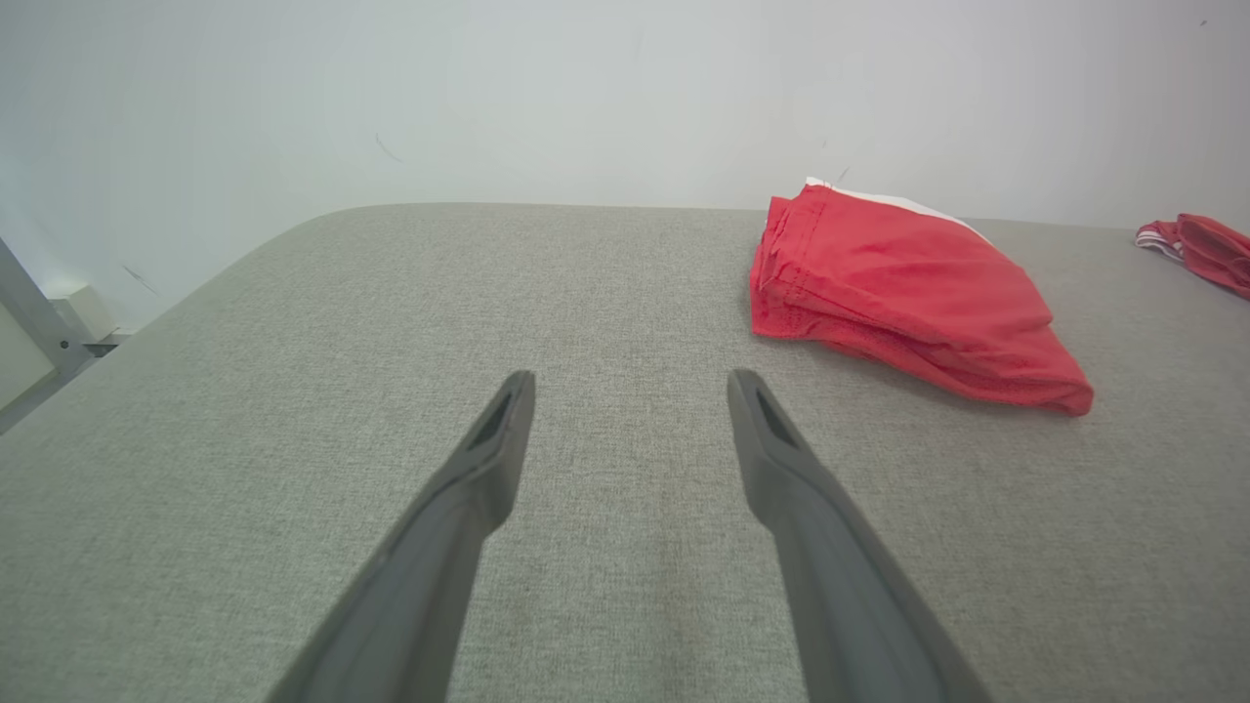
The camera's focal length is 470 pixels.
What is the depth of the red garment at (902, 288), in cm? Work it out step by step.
Physical size: about 15.9 cm
Edges: (760, 245), (1054, 334)
Apparent size = sqrt((1054 - 760)^2 + (334 - 245)^2) = 307 px
Distance from the camera = focal length * physical size / apparent size = 470 * 15.9 / 307 = 24.3 cm
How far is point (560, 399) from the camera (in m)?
0.230
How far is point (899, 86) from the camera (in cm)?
54.9
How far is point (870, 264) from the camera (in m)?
0.254
